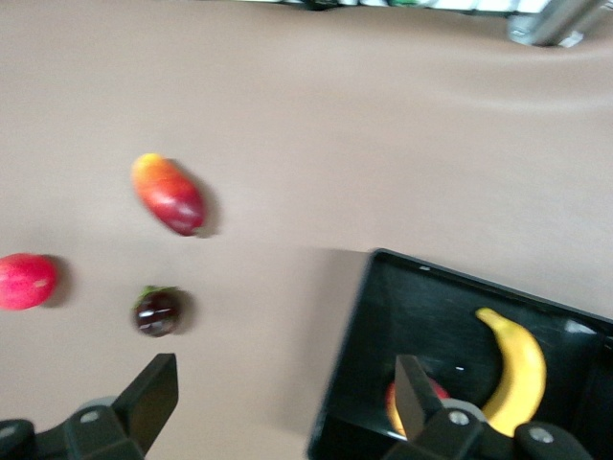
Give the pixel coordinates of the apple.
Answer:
(436, 389)

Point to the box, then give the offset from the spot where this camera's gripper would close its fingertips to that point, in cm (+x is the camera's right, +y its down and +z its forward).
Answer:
(422, 320), offset (15.5, 4.8, 30.8)

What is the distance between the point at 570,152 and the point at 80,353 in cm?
70.6

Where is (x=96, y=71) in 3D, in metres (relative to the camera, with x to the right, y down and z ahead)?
(-0.303, -0.231, 0.522)

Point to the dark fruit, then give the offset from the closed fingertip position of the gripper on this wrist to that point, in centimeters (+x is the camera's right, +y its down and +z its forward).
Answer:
[156,312], offset (-18.0, 3.6, 29.6)

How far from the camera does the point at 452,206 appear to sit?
1.539 ft

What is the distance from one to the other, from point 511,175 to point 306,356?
0.349m

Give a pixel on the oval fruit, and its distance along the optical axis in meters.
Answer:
(170, 194), 0.453 meters

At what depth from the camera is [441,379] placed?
47.1 cm

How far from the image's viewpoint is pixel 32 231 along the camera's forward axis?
532 millimetres

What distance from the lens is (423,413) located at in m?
0.114

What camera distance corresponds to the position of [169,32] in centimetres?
51.0

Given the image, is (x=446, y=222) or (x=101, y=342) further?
(x=101, y=342)

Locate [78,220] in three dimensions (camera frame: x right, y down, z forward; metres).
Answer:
(-0.330, -0.019, 0.524)

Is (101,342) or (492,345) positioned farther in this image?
(101,342)

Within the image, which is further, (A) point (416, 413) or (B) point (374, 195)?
(B) point (374, 195)

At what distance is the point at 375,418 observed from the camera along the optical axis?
0.481 metres

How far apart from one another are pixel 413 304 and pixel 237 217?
0.257 metres

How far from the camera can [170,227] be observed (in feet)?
1.532

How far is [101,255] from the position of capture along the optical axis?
521 mm

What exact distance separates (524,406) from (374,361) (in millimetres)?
175

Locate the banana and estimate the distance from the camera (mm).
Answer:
[517, 370], 428 mm
